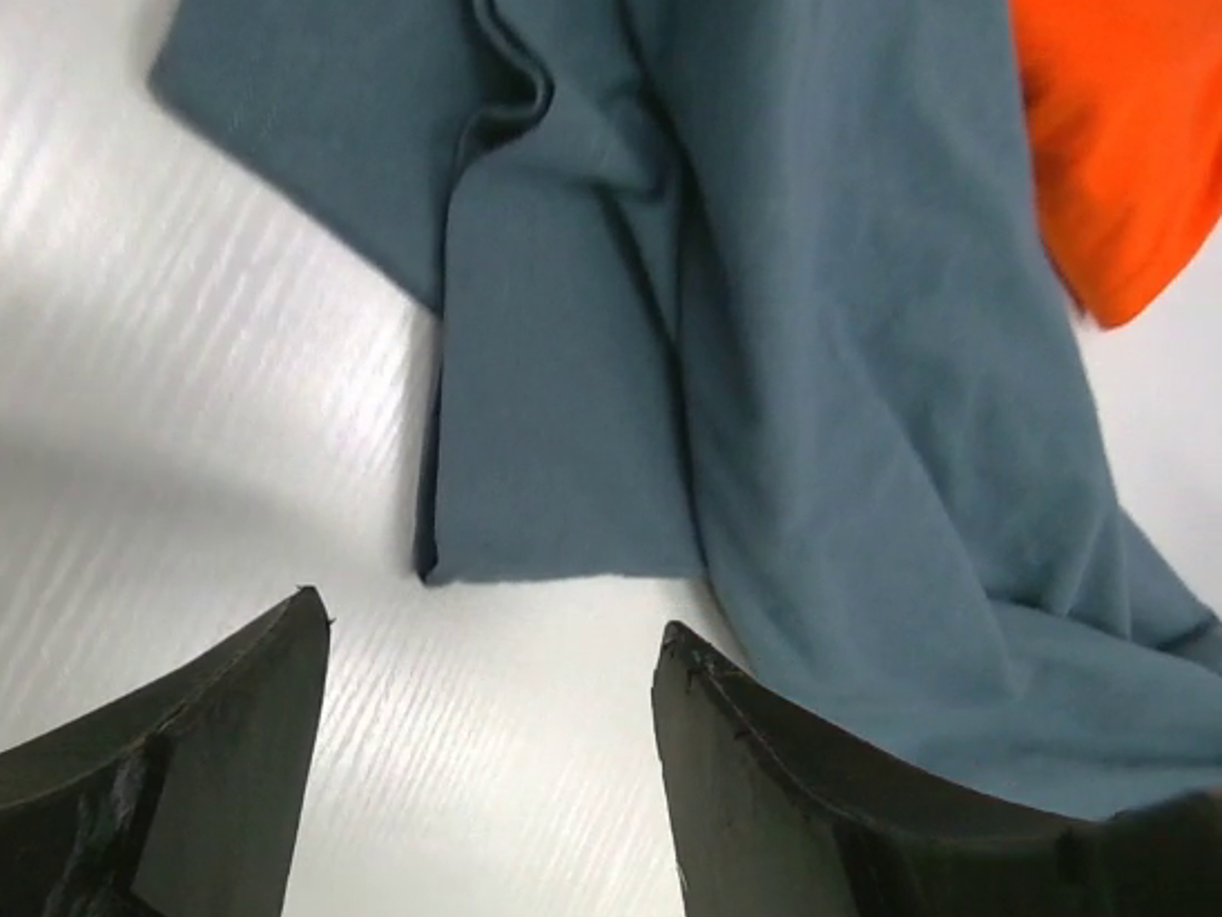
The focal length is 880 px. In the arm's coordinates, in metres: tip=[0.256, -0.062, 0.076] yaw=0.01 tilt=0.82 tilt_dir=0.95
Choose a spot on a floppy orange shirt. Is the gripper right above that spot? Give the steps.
Floppy orange shirt: pixel (1120, 59)
Going straight down, the gripper lands at: (338, 553)
Error right in the image ≈ 0.239 m
Error up in the image ≈ 0.127 m
Image right, in the arm's axes = (cos(yaw), sin(yaw)) = (cos(0.01), sin(0.01)) = (1.000, 0.010)
Image up, in the arm's axes = (-sin(yaw), cos(yaw)) = (-0.010, 1.000)
Move = error right · image right + error up · image up = 0.239 · (1.000, 0.010) + 0.127 · (-0.010, 1.000) = (0.238, 0.129) m
New position = tip + move = (0.256, -0.062) + (0.238, 0.129) = (0.494, 0.067) m
Distance to move = √(0.238² + 0.129²) = 0.271 m
Lined up (within 0.02 m)? 0.271 ≥ 0.02, so no
